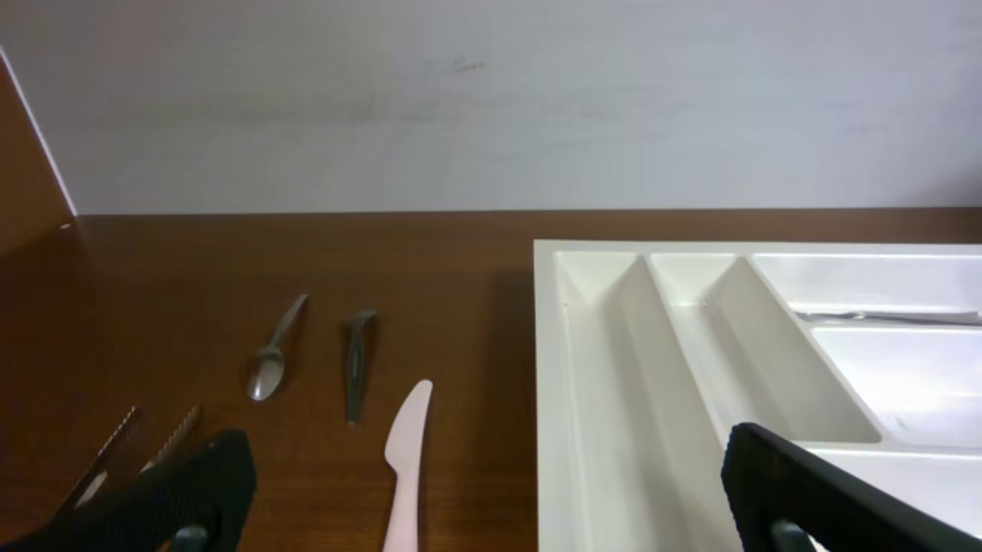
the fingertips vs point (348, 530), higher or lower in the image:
higher
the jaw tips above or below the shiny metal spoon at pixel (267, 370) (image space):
below
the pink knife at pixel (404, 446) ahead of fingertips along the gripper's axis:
157 millimeters
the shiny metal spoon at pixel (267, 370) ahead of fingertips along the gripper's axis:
221 millimeters
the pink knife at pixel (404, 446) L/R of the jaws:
left
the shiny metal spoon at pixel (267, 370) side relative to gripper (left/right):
left
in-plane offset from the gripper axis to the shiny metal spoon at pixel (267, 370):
left 162 millimeters / down 146 millimeters
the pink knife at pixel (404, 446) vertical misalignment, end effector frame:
down 156 millimeters
